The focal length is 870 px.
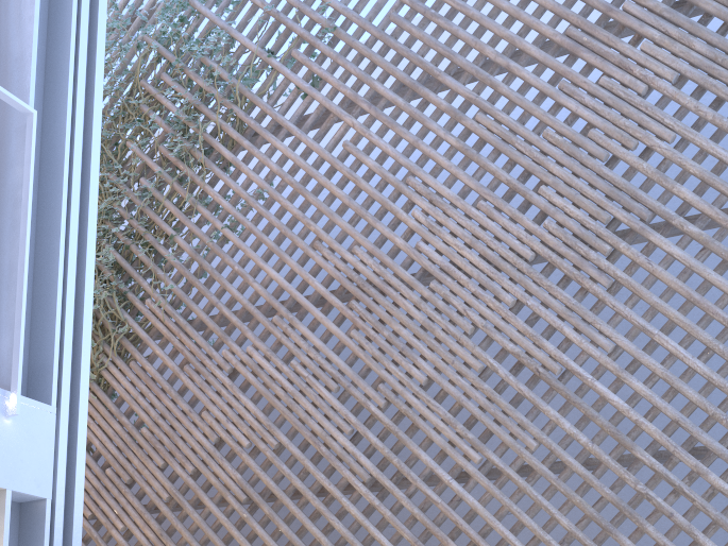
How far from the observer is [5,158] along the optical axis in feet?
5.60

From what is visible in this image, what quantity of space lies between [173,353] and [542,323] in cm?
177

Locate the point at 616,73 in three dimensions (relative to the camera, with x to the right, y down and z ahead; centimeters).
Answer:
(85, -62, 337)

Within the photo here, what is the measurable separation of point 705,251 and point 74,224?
2.08 m

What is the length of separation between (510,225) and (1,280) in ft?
6.73

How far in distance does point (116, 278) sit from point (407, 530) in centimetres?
183

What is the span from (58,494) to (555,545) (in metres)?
1.76

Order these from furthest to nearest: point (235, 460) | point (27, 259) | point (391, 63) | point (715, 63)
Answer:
point (235, 460) > point (391, 63) > point (715, 63) > point (27, 259)

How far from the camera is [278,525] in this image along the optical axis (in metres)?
3.20

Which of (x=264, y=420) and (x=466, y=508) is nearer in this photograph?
(x=264, y=420)

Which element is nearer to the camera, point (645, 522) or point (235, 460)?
point (645, 522)

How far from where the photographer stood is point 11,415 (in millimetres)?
1451

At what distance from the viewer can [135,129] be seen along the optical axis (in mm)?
4326

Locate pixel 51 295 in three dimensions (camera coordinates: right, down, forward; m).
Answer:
(-0.56, 0.04, 1.64)

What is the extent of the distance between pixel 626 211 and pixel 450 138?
0.75m

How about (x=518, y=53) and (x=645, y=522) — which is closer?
(x=645, y=522)

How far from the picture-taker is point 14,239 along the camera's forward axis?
1.62 m

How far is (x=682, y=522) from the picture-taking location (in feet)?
8.54

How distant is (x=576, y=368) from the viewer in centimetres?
297

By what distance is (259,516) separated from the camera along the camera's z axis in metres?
4.85

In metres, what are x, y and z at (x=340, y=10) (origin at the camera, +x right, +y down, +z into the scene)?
(-0.09, -0.97, 4.05)

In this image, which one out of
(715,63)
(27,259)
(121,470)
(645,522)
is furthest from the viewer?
(121,470)

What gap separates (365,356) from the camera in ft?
11.0
